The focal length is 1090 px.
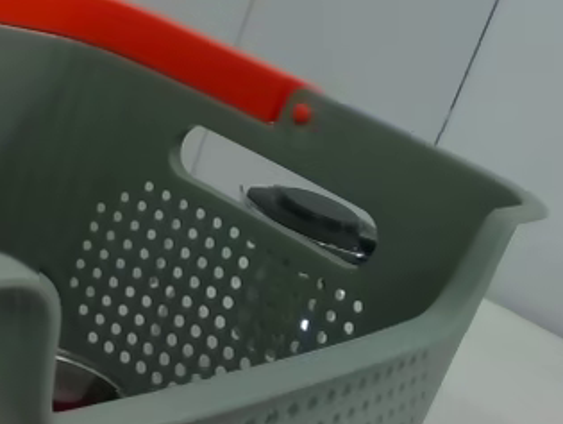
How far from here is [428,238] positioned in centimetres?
43.7

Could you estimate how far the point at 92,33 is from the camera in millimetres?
500

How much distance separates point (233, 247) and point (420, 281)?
0.09 meters

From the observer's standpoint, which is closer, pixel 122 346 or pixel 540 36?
pixel 122 346

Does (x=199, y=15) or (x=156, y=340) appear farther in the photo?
(x=199, y=15)

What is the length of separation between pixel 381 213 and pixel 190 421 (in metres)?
0.23

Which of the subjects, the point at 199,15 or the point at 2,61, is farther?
the point at 199,15

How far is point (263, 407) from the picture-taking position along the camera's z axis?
0.880 ft

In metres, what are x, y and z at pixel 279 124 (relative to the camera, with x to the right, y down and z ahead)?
(-0.001, -0.038, 0.476)

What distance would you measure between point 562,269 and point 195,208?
53.7cm

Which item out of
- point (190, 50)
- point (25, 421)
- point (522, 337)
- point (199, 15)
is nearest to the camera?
point (25, 421)

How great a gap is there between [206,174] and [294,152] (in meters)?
0.25

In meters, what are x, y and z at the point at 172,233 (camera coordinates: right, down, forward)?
(-0.050, 0.010, 0.502)

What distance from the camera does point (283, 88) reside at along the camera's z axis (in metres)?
0.48

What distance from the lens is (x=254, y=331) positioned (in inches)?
18.97

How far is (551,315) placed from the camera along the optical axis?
961 mm

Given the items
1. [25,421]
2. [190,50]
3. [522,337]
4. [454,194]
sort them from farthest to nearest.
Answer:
[522,337] > [190,50] > [454,194] > [25,421]

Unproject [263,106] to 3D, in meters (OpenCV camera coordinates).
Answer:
(-0.008, -0.047, 0.480)

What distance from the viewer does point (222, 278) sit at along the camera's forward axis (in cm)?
49.0

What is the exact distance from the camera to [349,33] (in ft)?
3.29

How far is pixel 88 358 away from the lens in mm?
522

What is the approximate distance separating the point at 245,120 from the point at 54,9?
100 mm

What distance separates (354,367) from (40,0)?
0.27 metres
